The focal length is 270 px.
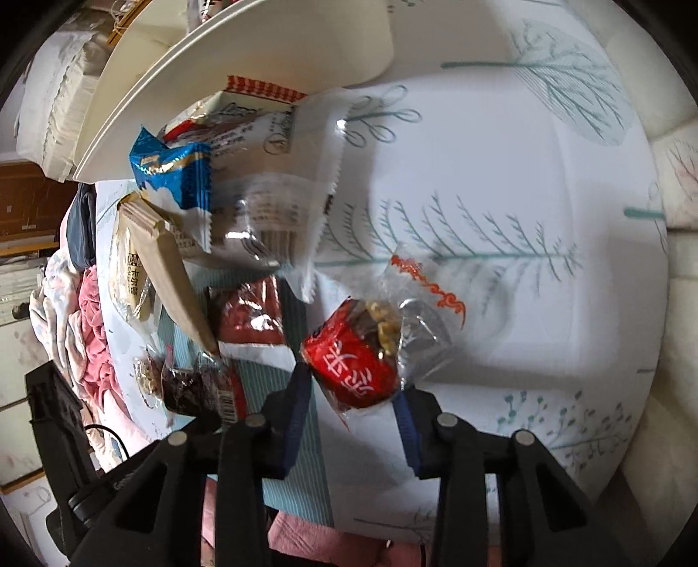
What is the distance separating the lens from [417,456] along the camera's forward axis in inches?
2.61

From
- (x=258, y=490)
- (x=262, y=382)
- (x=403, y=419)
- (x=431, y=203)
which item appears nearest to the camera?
(x=258, y=490)

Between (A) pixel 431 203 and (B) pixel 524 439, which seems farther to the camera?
(A) pixel 431 203

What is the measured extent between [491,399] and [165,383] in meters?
0.226

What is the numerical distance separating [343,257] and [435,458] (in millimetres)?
101

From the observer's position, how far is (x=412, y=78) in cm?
10.2

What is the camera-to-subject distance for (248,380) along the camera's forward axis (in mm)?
175

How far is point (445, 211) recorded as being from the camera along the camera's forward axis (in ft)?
0.369

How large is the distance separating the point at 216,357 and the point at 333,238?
0.381 feet

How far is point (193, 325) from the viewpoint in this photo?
13.3 centimetres

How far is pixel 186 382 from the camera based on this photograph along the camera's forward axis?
0.562ft

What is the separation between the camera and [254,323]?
0.140 metres

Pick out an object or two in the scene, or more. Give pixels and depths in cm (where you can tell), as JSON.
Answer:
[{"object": "white leaf-print tablecloth", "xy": [502, 183], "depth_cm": 10.0}, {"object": "dark red sachet", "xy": [251, 316], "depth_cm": 14.0}, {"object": "clear printed wrapper", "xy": [271, 175]}, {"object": "white tray", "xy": [262, 57]}, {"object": "blue-and-white packet", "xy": [175, 179], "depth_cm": 7.9}]

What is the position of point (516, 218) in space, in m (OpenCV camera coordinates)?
(0.076, -0.037, 0.101)

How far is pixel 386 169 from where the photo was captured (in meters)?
0.118

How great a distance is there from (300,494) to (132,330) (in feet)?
0.874

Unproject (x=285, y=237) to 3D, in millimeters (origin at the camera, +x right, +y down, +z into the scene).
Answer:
(-27, -26, 106)

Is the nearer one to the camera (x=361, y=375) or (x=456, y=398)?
(x=361, y=375)
